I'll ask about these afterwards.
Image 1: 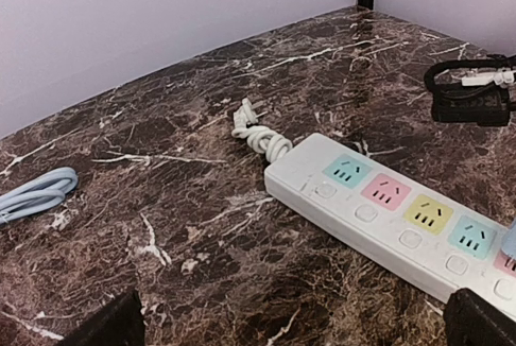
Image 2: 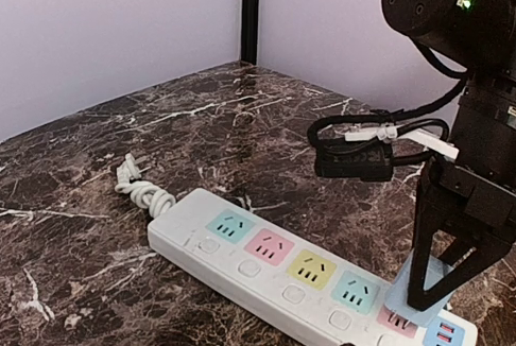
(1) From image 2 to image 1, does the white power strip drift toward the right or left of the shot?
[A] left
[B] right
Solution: B
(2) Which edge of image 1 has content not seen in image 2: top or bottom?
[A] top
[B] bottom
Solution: B
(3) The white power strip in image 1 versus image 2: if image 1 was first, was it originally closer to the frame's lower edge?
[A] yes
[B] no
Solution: B
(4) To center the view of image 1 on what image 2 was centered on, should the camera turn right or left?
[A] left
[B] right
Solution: B
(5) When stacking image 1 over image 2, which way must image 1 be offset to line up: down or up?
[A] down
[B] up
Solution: A
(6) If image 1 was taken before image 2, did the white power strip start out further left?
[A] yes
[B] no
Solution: B
